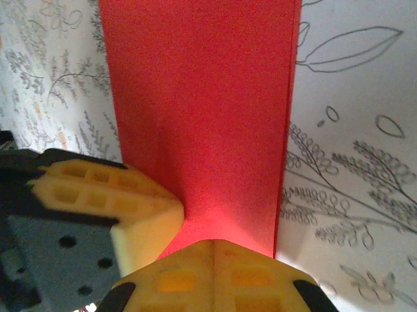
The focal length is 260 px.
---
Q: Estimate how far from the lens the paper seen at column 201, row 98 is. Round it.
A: About 10 cm from the camera.
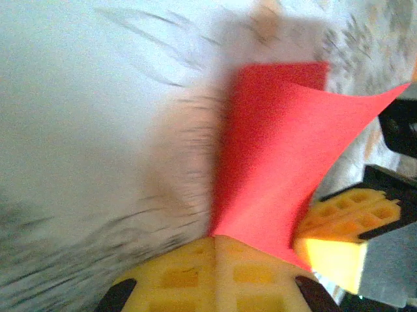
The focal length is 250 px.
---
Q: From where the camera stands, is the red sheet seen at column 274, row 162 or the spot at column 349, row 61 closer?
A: Pretty sure it's the red sheet seen at column 274, row 162.
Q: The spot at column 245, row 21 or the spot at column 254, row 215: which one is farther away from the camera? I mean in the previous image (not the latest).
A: The spot at column 254, row 215, by depth.
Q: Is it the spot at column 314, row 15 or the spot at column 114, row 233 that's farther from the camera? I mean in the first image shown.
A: The spot at column 114, row 233 is the farther one.
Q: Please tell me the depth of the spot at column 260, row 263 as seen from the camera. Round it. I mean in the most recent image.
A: Its depth is about 7 cm.
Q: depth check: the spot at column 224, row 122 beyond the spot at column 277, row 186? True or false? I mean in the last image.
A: false
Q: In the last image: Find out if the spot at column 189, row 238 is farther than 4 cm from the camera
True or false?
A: true
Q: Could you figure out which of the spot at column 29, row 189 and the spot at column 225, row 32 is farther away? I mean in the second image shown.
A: I'd go with the spot at column 225, row 32.
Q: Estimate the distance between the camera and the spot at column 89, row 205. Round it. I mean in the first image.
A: It's 10 cm away.
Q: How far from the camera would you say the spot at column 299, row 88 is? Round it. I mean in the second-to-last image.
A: 7 cm or so.
